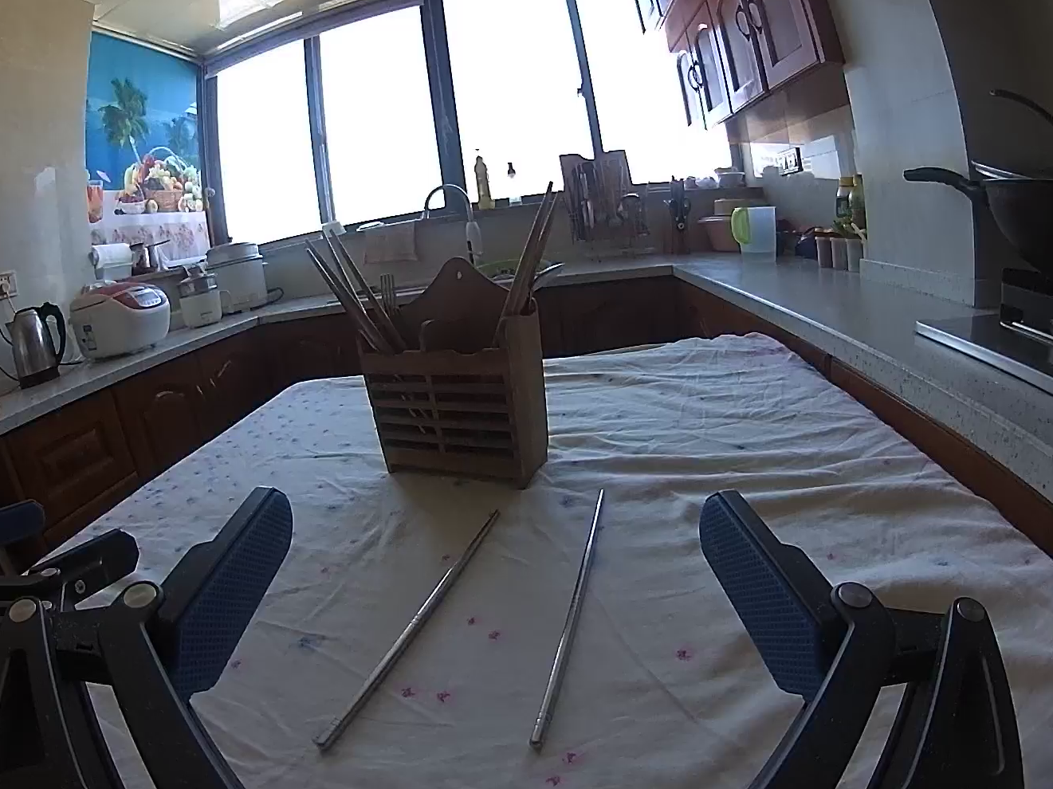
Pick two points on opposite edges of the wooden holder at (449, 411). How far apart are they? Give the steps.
Actual span ≈ 15.6 cm
Edge pixels: (377, 433), (545, 392)
Span in pixels = sqrt((545 - 377)^2 + (433 - 392)^2) = 173 px
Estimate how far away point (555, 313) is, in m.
1.48
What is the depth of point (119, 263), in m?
1.51
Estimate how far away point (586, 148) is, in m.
2.03
